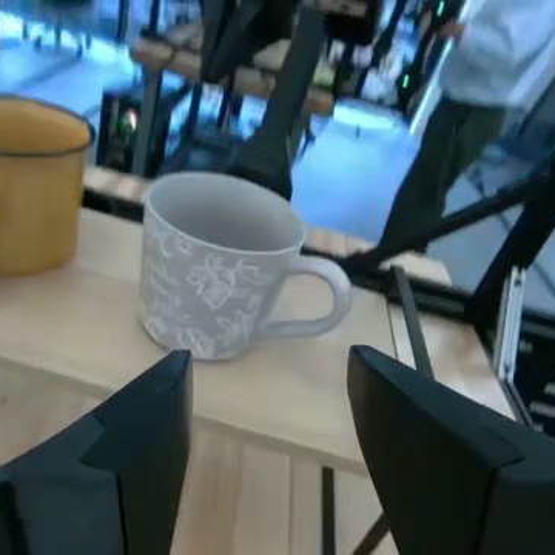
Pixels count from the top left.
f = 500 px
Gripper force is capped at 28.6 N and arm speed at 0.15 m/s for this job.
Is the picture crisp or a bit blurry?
A bit blurry
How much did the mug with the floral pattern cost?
Can't tell from the photo
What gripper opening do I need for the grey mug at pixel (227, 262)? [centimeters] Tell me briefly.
About 11.5 centimeters, judging by the image.
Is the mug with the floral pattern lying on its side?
No, it's upright
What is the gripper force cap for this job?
28.6 N
